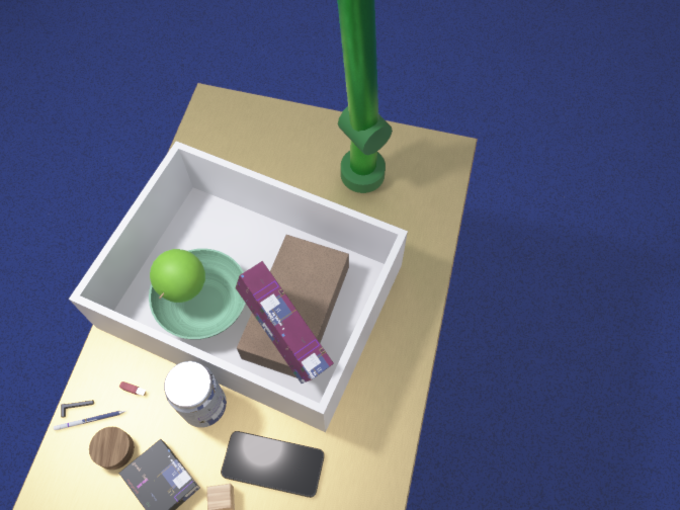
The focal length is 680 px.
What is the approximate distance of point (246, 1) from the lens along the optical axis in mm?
2558

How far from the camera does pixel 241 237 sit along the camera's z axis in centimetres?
114.2

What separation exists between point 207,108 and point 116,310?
1.374ft

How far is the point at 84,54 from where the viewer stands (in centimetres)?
244.6

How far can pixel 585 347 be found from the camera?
1.952 m

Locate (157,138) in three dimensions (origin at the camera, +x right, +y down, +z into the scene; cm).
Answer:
(-61.5, -39.3, 228.2)

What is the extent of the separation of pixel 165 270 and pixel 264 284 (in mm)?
178

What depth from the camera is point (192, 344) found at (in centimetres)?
105.9

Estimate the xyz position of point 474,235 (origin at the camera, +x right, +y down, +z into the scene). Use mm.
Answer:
(420, -62, 2115)

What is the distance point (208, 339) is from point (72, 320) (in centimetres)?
110.1

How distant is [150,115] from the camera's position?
232.3 cm

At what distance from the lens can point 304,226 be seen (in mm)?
1127

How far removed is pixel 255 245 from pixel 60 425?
0.404m

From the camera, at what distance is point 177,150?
3.546 feet

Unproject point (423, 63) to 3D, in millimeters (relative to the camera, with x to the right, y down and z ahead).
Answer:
(299, -688, 2423)

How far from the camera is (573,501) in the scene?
176.7cm

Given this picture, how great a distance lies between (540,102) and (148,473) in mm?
1891

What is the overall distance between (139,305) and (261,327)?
22.1cm
